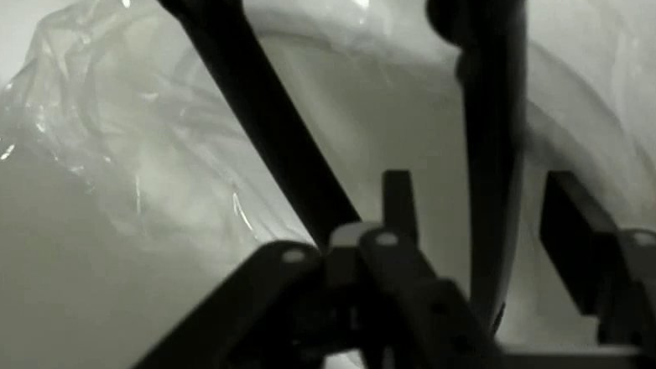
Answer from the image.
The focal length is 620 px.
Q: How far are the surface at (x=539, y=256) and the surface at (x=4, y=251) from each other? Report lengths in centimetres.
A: 22.7
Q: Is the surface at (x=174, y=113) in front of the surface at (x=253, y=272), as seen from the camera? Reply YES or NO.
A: NO
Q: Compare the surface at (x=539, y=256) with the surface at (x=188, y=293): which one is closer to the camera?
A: surface at (x=539, y=256)
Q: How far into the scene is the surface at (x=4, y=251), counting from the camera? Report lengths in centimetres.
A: 28.2
